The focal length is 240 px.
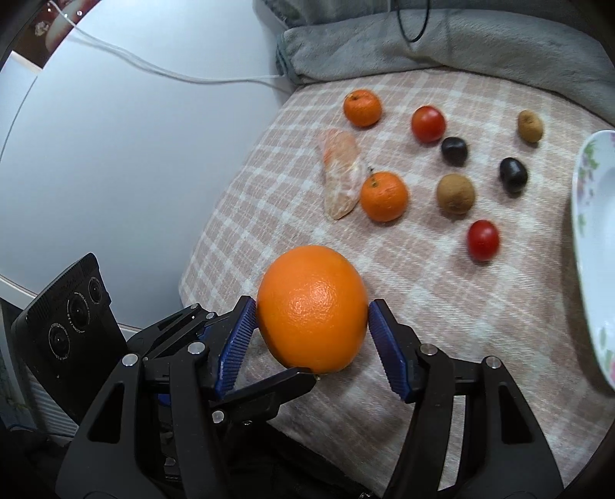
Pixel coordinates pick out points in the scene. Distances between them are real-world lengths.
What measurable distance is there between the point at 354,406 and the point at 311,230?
0.148 metres

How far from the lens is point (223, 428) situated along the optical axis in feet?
0.242

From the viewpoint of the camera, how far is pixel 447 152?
0.147m

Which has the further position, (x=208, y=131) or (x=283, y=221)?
(x=208, y=131)

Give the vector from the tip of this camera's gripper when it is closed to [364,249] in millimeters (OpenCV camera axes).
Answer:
(40, -31, 45)

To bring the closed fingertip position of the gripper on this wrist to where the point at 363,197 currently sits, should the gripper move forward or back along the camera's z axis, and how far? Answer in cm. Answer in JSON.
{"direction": "forward", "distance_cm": 3.6}

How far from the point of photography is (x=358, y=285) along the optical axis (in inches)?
4.61

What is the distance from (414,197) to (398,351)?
12.7 centimetres

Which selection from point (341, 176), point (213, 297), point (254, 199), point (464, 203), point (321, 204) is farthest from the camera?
point (254, 199)

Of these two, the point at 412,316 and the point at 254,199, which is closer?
the point at 412,316

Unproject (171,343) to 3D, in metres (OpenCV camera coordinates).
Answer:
(-0.095, 0.070, 0.132)

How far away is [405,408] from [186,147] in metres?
0.394

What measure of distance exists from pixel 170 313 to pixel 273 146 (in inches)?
13.78

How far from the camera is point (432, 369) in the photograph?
6.1 cm

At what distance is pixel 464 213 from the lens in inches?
5.21

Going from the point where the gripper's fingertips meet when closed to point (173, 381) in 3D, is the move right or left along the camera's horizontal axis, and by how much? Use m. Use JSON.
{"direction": "left", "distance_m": 0.042}

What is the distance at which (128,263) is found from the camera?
0.977ft

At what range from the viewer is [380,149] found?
0.662 feet

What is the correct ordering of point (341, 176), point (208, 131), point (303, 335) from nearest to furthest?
point (303, 335), point (341, 176), point (208, 131)

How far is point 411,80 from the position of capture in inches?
8.20

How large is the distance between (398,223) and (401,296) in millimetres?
55

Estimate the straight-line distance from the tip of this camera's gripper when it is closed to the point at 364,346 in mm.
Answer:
51

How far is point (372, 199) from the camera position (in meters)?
0.158

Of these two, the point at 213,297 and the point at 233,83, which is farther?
the point at 233,83

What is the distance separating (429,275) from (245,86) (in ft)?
1.225

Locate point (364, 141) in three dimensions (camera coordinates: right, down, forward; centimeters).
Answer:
(5.5, -10.0, 21.6)

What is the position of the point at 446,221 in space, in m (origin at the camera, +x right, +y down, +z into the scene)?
(0.096, -0.014, 0.145)
